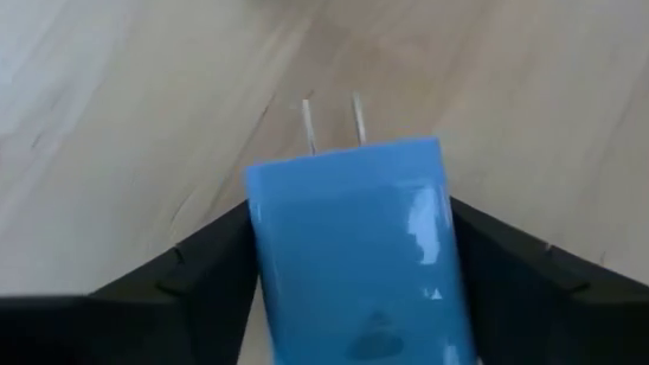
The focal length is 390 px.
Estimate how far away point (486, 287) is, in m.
0.080
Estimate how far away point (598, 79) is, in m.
0.109
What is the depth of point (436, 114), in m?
0.108
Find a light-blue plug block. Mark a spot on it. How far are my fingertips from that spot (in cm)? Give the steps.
Where the fingertips would meet: at (356, 218), depth: about 10.9 cm
Light-blue plug block: at (365, 305), depth: about 8.1 cm
Forward = object depth - fingertip depth = 8.1 - 10.9 = -2.8 cm
Right of the fingertips: about -0.1 cm
Down from the fingertips: about 1.4 cm
Straight-line distance = sqrt(forward^2 + right^2 + down^2) = sqrt((-2.8)^2 + (-0.1)^2 + 1.4^2) = 3.1 cm
